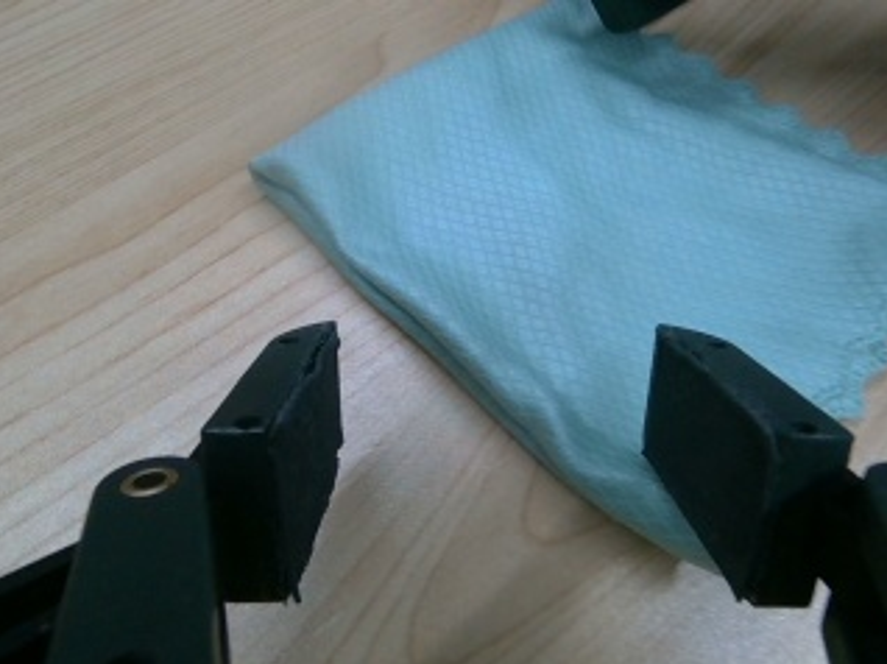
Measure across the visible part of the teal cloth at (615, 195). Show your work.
True size: about 12.6 cm
Endpoints: (459, 48), (846, 414)
Size in the image = sqrt((846 - 459)^2 + (414 - 48)^2) = 533 px
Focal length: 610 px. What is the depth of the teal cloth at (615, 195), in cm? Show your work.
Depth = focal length * true size / size in the image = 610 * 12.6 / 533 = 14.4 cm
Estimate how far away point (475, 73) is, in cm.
15.7
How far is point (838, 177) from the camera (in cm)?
15.3
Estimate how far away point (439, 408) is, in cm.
12.3
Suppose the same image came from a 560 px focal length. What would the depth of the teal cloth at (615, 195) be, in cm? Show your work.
Depth = focal length * true size / size in the image = 560 * 12.6 / 533 = 13.2 cm
